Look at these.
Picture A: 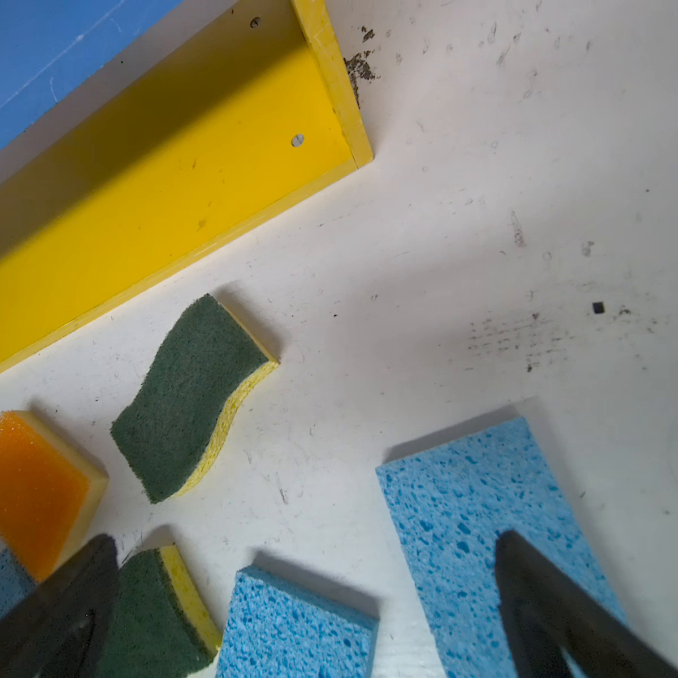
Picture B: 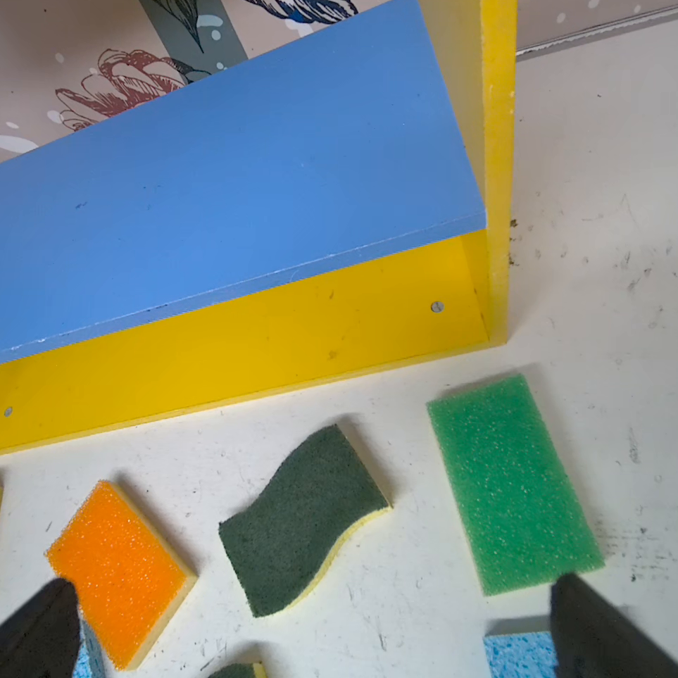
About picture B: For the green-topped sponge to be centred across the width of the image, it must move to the left.
